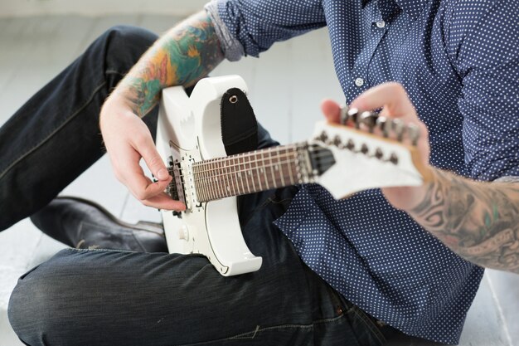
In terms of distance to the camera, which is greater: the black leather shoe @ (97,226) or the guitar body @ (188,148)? The black leather shoe.
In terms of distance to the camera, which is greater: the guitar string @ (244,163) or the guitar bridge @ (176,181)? The guitar bridge.
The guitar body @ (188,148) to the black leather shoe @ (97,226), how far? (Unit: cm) Approx. 43.5 cm.
